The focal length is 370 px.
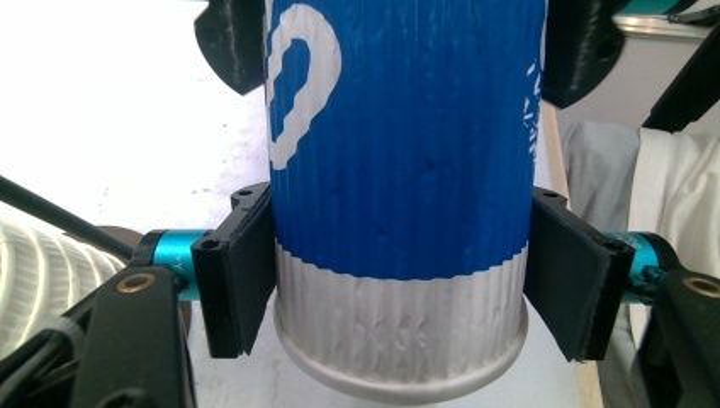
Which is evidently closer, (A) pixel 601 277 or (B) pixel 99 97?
(A) pixel 601 277

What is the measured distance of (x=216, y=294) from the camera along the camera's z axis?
6.6 centimetres

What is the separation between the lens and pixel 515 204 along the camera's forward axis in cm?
6.4

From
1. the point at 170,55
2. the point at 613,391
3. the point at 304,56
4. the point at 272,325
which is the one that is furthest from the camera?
the point at 170,55

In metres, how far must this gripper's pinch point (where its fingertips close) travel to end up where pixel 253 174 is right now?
0.131

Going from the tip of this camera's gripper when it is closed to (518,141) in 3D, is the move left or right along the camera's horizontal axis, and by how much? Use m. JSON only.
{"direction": "right", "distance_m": 0.017}

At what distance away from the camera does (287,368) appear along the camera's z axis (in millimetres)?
177

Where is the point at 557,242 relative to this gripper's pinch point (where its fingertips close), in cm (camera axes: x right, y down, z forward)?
(3.0, 0.0, -4.1)

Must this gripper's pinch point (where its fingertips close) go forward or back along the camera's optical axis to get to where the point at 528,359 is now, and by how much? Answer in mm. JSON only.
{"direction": "forward", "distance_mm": 60}

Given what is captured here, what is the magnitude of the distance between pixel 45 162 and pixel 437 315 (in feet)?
0.902

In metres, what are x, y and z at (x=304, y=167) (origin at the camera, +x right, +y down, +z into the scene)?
(-0.009, -0.006, 0.061)

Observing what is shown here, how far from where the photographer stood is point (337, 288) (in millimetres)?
65

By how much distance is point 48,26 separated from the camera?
11.10 inches

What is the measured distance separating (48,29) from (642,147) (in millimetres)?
479

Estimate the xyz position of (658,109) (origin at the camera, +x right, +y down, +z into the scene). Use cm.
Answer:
(34.7, -11.0, 42.6)

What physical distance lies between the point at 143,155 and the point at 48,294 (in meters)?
0.121

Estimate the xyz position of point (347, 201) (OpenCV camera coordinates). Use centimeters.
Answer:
(-0.2, 0.0, 6.0)

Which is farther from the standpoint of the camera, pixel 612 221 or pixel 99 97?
pixel 612 221

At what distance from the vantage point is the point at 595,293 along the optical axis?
0.212 ft

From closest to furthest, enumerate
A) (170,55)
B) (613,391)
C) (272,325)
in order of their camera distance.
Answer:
(272,325) → (613,391) → (170,55)

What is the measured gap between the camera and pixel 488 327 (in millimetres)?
67

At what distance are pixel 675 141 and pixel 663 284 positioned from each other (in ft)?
1.066

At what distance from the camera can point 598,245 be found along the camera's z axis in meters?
0.064

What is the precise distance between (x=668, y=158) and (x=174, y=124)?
1.215 feet

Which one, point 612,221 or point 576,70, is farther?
point 612,221

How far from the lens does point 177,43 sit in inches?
10.50
